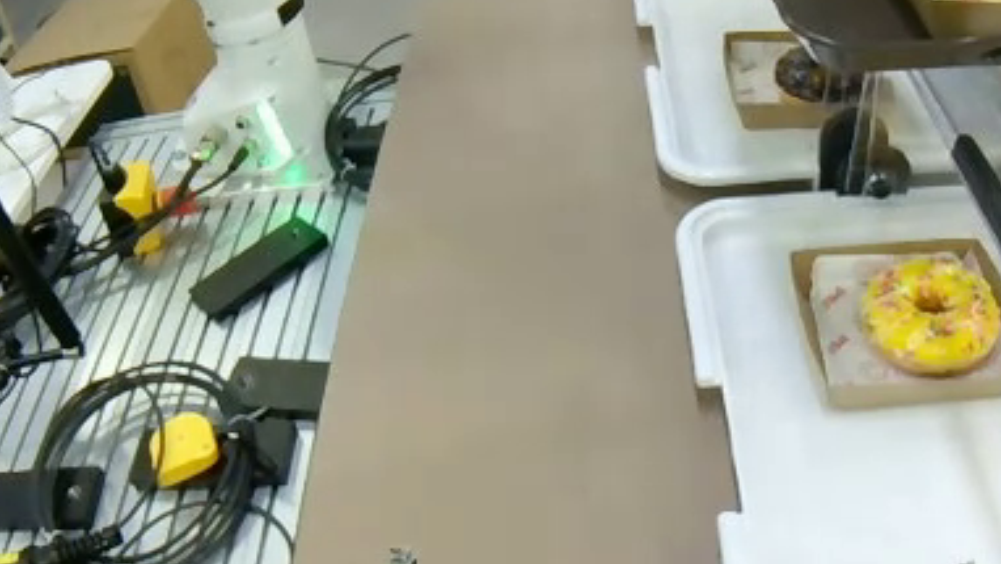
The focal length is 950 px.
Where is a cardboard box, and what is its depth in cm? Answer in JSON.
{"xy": [949, 14], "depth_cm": 46.8}
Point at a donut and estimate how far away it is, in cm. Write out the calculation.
Location: (931, 316)
Opposite edges: (860, 314), (999, 314)
Size in pixels = 999 - 860 = 139 px
Physical size ≈ 9.4 cm
Distance from the camera = focal length × physical size / size in pixels = 950 × 9.4 / 139 = 64.2 cm
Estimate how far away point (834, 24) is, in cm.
48.9
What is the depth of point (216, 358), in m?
0.875
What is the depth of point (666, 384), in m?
0.625
